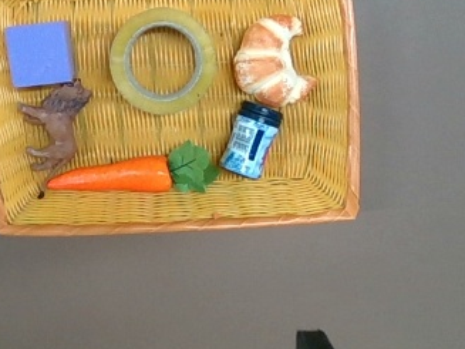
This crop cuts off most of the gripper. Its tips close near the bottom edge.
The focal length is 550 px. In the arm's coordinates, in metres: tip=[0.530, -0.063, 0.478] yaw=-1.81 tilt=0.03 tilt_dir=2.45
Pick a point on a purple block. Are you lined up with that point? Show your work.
Purple block: pixel (41, 56)
Spot straight below the gripper: (163, 134)
Gap right in the image ~ -0.120 m
Gap up in the image ~ 0.090 m
Image right, in the arm's axes = (cos(yaw), sin(yaw)) = (cos(-1.81), sin(-1.81)) = (-0.237, -0.972)
Image up, in the arm's axes = (-sin(yaw), cos(yaw)) = (0.972, -0.237)
Move = gap right * image right + gap up * image up = -0.120 * (-0.237, -0.972) + 0.090 * (0.972, -0.237) = (0.116, 0.095) m
New position = tip + move = (0.530, -0.063) + (0.116, 0.095) = (0.646, 0.032) m
Distance to move = sqrt(0.116**2 + 0.095**2) = 0.150 m
Lined up (within 0.02 m)? 0.150 >= 0.02, so no
